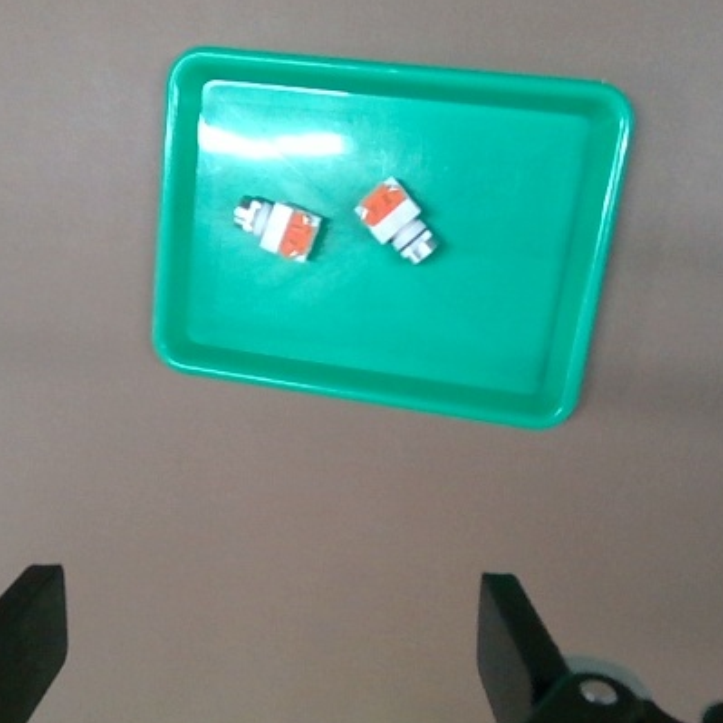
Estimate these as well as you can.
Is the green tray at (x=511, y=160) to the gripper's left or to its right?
Right.
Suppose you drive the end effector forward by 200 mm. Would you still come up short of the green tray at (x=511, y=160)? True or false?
True.
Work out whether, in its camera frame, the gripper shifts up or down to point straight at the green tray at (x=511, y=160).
Up.
